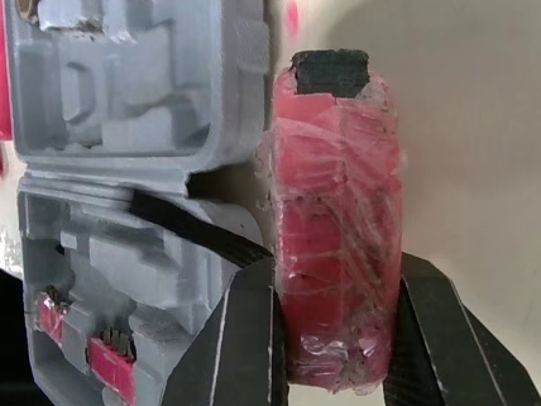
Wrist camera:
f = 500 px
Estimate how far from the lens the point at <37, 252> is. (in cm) 28.0 centimeters
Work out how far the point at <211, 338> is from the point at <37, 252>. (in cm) 24.8 centimeters
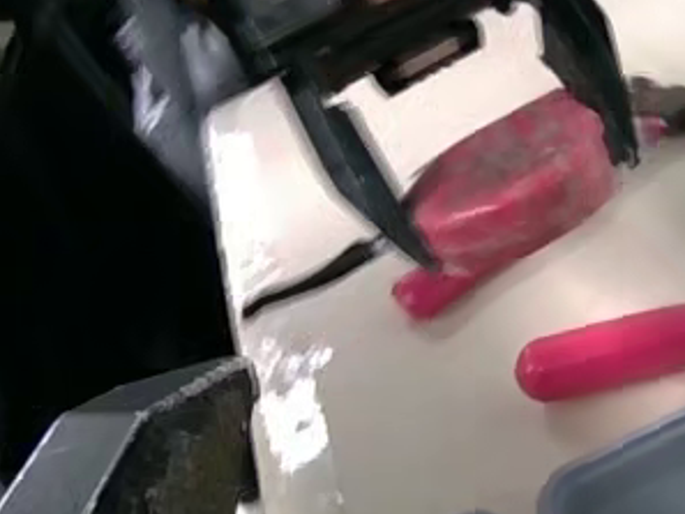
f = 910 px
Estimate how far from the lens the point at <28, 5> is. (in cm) 35.5 centimeters
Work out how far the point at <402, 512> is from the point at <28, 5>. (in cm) 22.8 centimeters
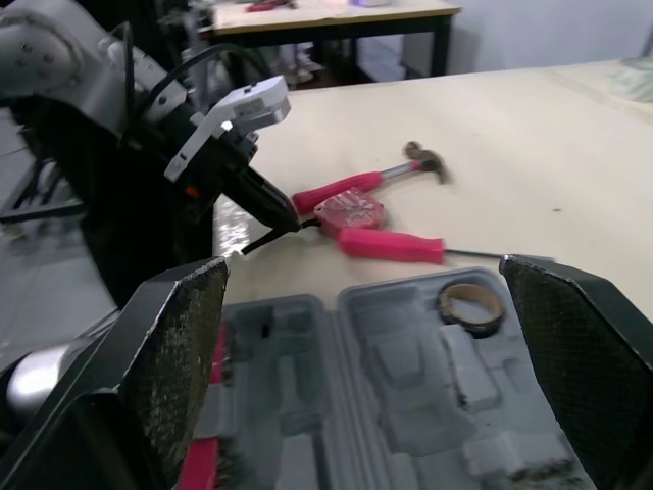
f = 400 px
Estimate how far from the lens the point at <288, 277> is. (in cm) 32.0 centimeters
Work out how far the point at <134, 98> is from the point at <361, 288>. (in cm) 21.8 centimeters
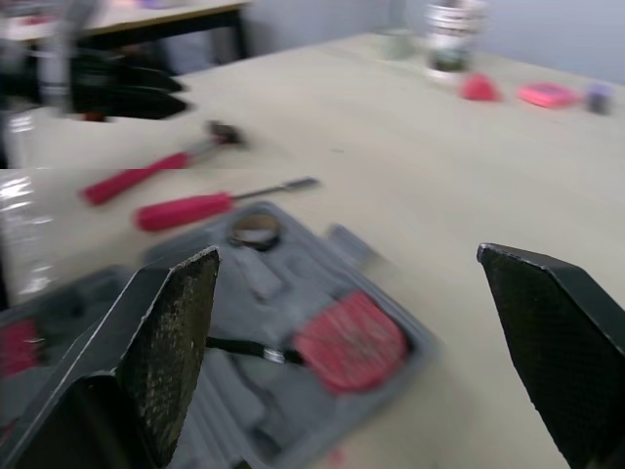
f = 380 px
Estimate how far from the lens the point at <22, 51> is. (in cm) 31.6 centimeters
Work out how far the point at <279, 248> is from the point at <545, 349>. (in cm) 23.9 centimeters
